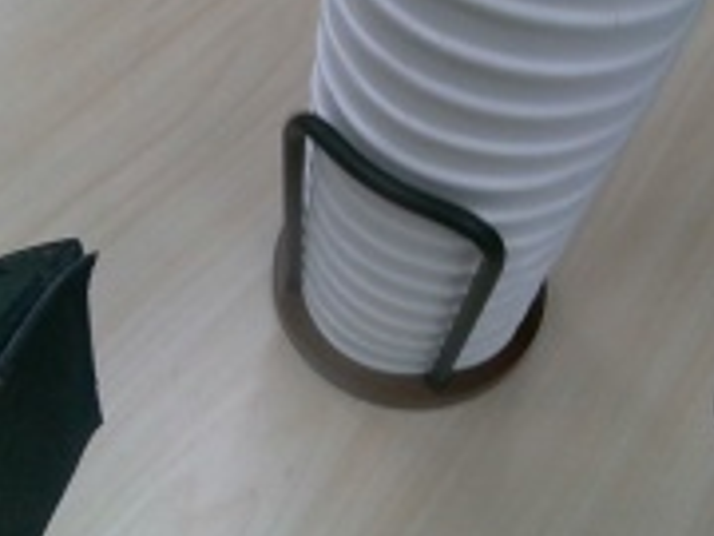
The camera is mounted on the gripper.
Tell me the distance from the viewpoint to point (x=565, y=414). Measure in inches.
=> 13.1in
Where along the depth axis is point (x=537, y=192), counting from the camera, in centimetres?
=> 21.3cm
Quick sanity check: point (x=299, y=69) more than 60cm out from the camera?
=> no
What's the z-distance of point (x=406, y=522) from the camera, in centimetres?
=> 30.5cm
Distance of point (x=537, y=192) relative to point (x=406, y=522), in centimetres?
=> 14.4cm
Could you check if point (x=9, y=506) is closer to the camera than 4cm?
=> no
